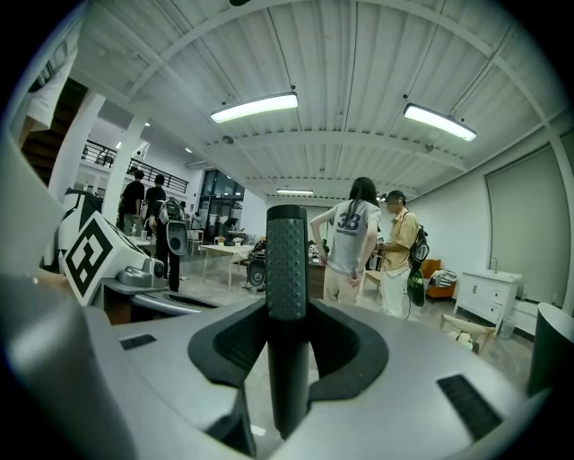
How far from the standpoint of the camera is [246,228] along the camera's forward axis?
184.16 inches

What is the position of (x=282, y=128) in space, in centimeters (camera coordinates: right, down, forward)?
(-9.6, -176.7, 204.4)

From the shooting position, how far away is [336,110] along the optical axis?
1.494m

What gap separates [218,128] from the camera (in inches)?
79.62

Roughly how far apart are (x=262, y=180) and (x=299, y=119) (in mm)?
2706

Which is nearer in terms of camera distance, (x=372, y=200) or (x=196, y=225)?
(x=372, y=200)

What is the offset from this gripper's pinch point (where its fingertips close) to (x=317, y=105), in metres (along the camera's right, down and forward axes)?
(0.407, -1.799, 1.377)

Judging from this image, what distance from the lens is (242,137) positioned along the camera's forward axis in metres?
2.315

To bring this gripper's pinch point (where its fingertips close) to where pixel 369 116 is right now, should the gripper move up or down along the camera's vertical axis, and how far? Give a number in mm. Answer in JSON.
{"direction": "up", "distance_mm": 1709}

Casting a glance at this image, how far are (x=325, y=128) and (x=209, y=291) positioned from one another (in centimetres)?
343.1

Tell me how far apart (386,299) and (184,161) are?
6220 mm

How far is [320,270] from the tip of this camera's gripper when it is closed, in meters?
1.772

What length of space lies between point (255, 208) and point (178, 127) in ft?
10.723

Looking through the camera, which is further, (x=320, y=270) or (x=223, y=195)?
(x=223, y=195)

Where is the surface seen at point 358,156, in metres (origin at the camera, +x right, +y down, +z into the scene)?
(1.490, -1.570, 2.505)

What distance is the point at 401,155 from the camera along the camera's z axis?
6.800 feet

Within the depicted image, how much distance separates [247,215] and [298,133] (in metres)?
3.296

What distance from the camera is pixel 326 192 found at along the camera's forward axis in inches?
176.92

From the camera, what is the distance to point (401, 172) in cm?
265.0

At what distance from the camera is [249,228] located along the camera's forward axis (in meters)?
4.665

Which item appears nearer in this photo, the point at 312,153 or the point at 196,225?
the point at 312,153

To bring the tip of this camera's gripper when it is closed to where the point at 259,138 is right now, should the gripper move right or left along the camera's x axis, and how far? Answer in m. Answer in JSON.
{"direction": "left", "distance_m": 0.532}

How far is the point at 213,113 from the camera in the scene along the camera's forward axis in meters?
1.327

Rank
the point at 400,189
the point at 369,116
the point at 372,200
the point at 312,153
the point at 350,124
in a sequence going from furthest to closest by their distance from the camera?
the point at 400,189, the point at 312,153, the point at 350,124, the point at 369,116, the point at 372,200

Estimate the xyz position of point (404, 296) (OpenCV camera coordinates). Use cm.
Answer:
(258.4, 147.7, 228.1)

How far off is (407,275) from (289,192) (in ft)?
12.878

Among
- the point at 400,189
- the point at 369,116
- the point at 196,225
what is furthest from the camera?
the point at 196,225
